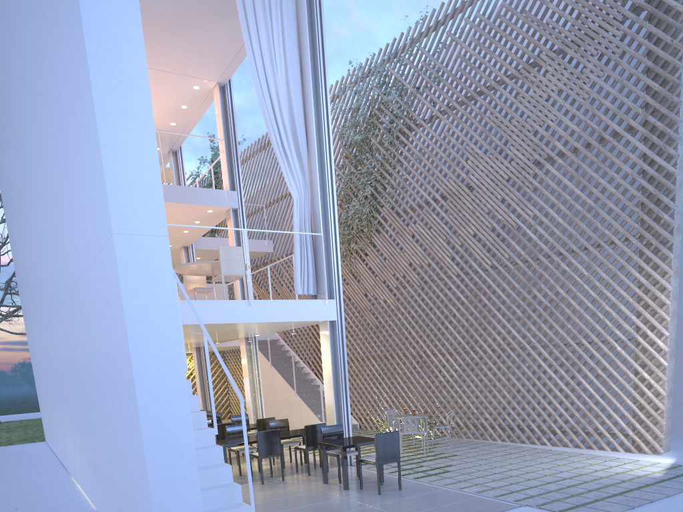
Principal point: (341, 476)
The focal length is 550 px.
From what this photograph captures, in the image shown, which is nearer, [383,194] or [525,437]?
[525,437]

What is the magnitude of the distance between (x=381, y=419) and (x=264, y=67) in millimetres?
3864

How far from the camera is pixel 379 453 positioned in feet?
11.9

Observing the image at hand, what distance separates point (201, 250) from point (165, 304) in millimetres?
6366

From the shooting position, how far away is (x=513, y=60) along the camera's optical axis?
188 inches

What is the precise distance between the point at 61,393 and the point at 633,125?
197 inches

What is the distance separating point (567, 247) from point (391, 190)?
1992 mm

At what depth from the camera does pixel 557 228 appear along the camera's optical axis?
4.68 m

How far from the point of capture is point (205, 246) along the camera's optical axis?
7656mm

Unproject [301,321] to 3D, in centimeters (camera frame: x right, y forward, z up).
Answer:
(-32, 440, 124)

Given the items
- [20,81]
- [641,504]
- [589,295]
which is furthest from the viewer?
[589,295]

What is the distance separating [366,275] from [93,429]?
440 centimetres

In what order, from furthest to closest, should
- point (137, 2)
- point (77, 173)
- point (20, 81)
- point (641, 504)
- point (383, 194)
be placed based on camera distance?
1. point (383, 194)
2. point (20, 81)
3. point (641, 504)
4. point (77, 173)
5. point (137, 2)

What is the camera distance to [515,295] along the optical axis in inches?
200

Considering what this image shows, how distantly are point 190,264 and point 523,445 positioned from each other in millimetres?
3354

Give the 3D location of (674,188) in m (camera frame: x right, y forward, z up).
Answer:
(2.38, 3.93, 2.06)

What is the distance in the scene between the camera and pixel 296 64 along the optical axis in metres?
4.15

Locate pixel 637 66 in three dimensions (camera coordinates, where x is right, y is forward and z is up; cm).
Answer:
(218, 403, 301)

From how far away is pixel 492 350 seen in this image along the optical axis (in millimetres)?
5519

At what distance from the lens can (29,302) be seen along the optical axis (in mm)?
6354

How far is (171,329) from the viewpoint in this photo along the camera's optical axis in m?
2.04

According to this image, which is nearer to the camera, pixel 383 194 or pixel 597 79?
pixel 597 79

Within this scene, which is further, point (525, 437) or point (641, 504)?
point (525, 437)
